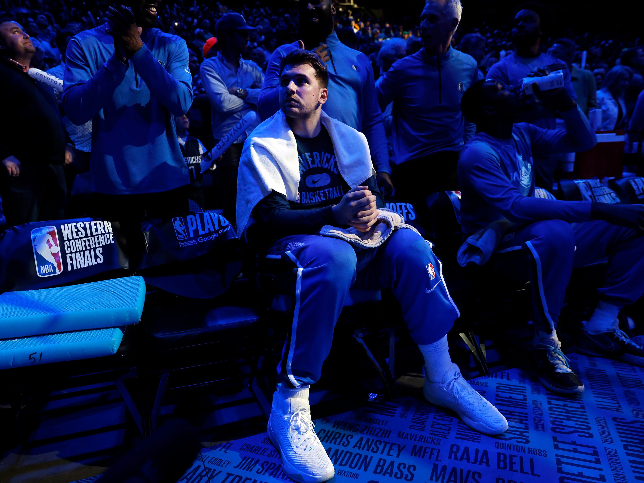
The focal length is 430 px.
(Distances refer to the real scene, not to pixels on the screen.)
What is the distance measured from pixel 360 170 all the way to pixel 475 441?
1.25 metres

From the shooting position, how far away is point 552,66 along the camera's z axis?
2494 mm

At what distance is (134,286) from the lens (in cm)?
175

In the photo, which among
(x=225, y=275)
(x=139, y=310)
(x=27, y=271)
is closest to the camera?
(x=139, y=310)

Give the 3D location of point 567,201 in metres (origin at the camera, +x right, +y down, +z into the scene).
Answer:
(1.25, -0.20, 2.20)

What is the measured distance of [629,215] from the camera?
2131 mm

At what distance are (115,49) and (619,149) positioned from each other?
3982mm

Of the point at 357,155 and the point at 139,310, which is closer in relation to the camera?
the point at 139,310

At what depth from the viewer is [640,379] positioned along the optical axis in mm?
2164

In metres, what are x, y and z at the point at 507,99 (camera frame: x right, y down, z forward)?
(1.02, -0.78, 2.38)

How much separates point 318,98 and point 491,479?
1.71 m

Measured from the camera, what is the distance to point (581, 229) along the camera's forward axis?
8.24ft

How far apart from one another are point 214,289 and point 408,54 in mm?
3747

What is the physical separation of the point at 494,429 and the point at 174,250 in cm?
164

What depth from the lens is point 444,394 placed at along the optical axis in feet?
6.06

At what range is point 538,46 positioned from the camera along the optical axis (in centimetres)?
322

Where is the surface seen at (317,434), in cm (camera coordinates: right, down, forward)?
(-2, 79, 178)

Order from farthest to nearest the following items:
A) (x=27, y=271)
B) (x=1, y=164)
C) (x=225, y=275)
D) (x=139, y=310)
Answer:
(x=1, y=164)
(x=225, y=275)
(x=27, y=271)
(x=139, y=310)

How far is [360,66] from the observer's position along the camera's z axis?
2.72 meters

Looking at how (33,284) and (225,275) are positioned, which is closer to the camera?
(33,284)

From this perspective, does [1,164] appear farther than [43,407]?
Yes

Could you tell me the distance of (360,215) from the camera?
5.78 feet

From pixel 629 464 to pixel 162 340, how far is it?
180 cm
